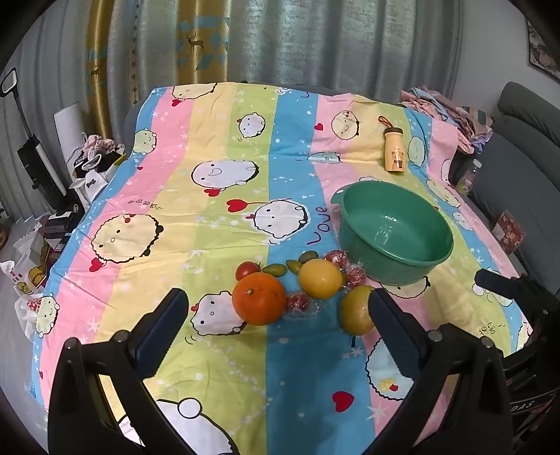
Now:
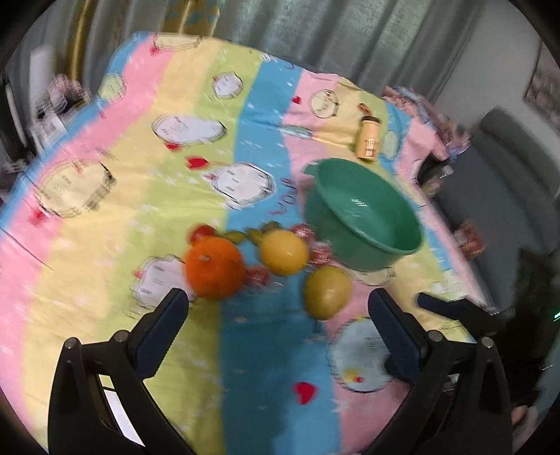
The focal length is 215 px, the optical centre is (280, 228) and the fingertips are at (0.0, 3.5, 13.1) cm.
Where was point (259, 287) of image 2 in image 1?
[298, 311]
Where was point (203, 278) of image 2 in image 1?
[247, 307]
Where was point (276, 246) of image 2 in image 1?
[311, 274]
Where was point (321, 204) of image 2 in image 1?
[350, 229]
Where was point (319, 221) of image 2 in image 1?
[351, 244]
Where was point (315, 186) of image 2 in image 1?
[342, 213]
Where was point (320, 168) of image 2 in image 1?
[344, 195]
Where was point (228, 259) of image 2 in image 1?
[268, 290]
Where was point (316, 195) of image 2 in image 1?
[344, 221]
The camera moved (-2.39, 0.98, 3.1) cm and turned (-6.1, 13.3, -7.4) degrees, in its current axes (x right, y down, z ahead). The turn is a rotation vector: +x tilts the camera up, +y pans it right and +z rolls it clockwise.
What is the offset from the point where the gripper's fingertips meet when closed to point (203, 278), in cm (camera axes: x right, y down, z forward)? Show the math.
Same point in image 1: (247, 307)
Lens distortion: too large to triangulate
Estimated depth ≈ 18.4 cm
Right of the camera ≈ -7.1 cm
Down from the camera ≈ 4.5 cm
Offset = (right, down, depth) - fingertips = (-7.1, 4.5, 18.4) - (0.0, 3.5, 13.1) = (-7.1, 1.0, 5.3) cm
Between the fingers? no
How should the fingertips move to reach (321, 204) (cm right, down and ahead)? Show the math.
Same point in image 1: (350, 229)
Lens distortion: small
Corrected for the turn = (350, 229) rotated by (6.1, -13.3, 7.4) degrees = (299, 212)
Shift in x = 299 - 321 = -22 px
Pixels from centre = 299 - 280 = 19 px
Depth = (focal length * move right - pixels from centre * move ahead) / shift = (215 * (-2.39) - 19 * 3.1) / (-22) = (-513.85 - 58.9) / (-22) = -572.75 / (-22) = 26.0 cm
Right of the camera = (x - centre x) * depth / focal length = (321 - 280) * 26.0 / 215 = 5.0 cm
Down from the camera = (y - centre y) * depth / focal length = (204 - 228) * 26.0 / 215 = -2.9 cm
Offset = (right, down, depth) - fingertips = (5.0, -2.9, 26.0) - (0.0, 3.5, 13.1) = (5.0, -6.4, 12.9) cm
Between the fingers? no
